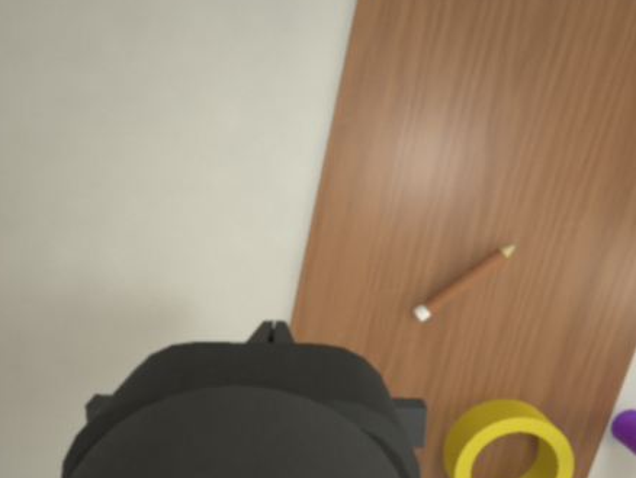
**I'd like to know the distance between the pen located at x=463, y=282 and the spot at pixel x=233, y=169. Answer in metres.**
0.204 m

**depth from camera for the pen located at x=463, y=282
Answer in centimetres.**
27.7 cm

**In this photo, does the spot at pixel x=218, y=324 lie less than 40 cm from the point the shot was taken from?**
Yep

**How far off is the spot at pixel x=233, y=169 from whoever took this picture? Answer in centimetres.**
26.5 cm

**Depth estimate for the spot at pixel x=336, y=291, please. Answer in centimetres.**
28.4 cm

